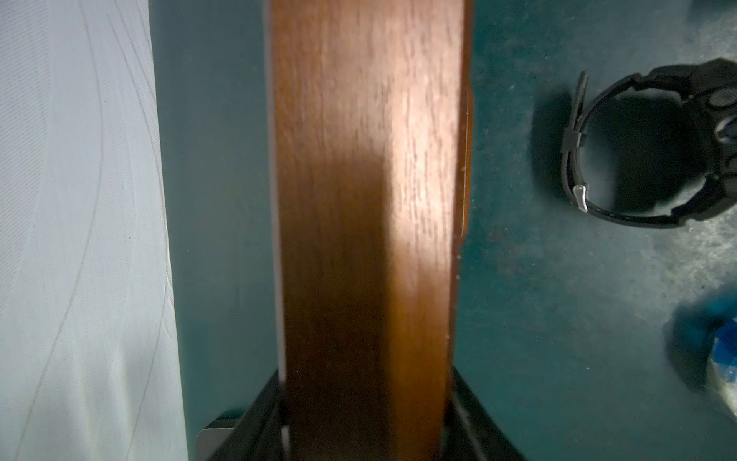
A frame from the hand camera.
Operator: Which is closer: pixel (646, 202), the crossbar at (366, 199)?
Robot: the crossbar at (366, 199)
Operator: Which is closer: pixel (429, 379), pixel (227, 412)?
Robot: pixel (429, 379)
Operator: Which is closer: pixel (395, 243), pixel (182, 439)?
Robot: pixel (395, 243)
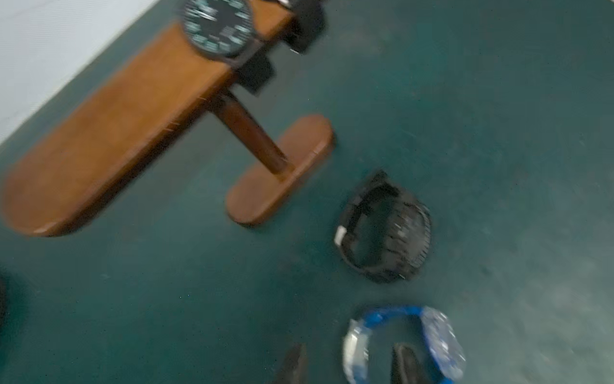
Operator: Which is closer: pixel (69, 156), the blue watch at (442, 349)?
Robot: pixel (69, 156)
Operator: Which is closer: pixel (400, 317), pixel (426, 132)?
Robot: pixel (400, 317)
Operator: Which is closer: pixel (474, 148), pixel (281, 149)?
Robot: pixel (474, 148)
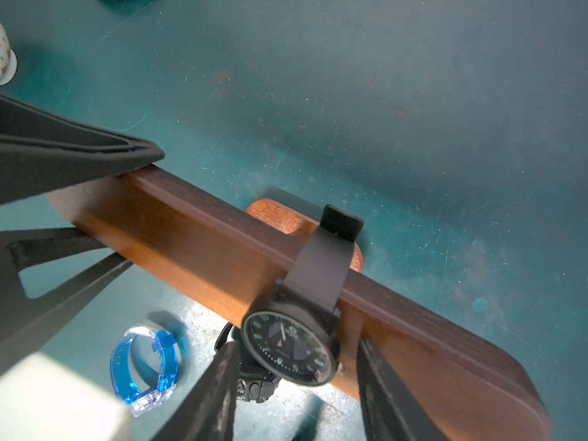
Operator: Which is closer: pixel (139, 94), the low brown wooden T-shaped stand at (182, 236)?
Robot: the low brown wooden T-shaped stand at (182, 236)
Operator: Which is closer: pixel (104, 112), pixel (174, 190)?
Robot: pixel (174, 190)
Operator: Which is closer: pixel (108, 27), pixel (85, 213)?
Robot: pixel (85, 213)
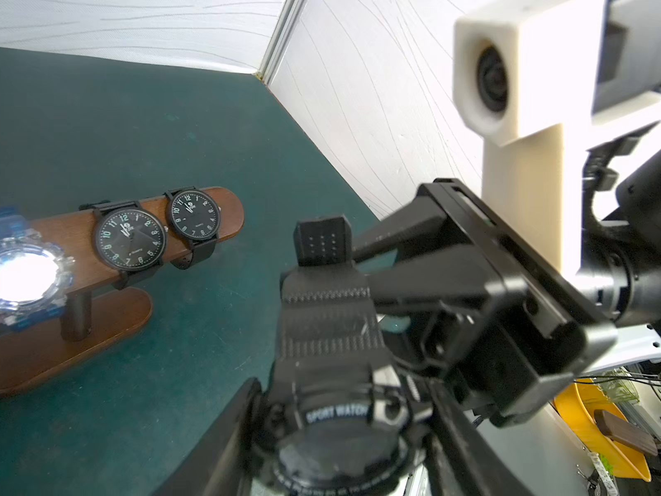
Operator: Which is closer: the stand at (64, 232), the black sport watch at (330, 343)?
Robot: the black sport watch
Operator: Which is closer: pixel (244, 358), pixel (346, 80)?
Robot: pixel (244, 358)
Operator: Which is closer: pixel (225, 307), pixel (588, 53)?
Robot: pixel (588, 53)
